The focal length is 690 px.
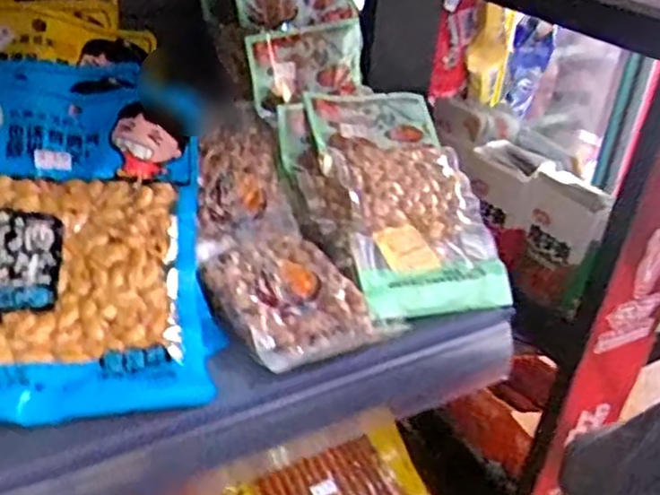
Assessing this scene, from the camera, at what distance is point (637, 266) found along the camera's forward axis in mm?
466

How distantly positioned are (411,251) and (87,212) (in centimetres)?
20.7

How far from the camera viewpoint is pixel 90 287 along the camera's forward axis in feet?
1.294

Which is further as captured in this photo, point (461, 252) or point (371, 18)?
point (371, 18)

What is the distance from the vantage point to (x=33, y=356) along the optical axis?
0.363m

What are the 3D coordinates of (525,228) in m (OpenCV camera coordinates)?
(0.179, -0.018, 0.629)

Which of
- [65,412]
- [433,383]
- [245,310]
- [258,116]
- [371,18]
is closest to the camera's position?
[65,412]

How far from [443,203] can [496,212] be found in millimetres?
184

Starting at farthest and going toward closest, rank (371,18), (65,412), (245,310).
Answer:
(371,18)
(245,310)
(65,412)

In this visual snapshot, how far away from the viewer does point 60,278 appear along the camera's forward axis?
396 mm

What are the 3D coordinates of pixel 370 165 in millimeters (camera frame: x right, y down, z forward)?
(29, -57, 480)

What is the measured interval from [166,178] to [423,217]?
0.173 m

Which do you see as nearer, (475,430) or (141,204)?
(141,204)

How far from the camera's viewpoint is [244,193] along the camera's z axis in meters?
0.482

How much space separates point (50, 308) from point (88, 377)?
51 mm

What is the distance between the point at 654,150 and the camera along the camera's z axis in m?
0.442

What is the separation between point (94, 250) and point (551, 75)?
50.2cm

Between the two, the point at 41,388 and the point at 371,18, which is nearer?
the point at 41,388

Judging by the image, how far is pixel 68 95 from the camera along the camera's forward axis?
457 mm

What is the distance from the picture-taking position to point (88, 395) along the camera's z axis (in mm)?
350

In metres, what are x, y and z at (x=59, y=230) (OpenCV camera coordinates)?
(-0.162, -0.010, 0.413)

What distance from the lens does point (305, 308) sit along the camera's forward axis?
0.404m

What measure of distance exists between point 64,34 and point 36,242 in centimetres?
16.0
